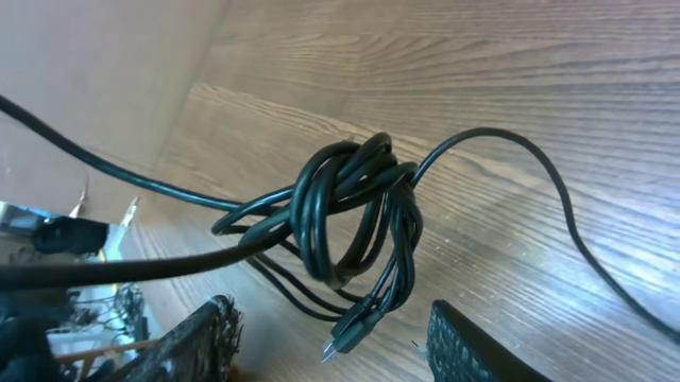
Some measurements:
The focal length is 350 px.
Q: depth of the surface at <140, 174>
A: 0.79 m
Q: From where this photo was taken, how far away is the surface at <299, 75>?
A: 0.54 m
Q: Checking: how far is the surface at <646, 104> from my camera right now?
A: 0.25 m
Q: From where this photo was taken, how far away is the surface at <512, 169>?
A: 0.30 m
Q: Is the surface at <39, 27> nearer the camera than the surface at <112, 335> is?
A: yes
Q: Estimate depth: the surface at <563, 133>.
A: 0.28 m
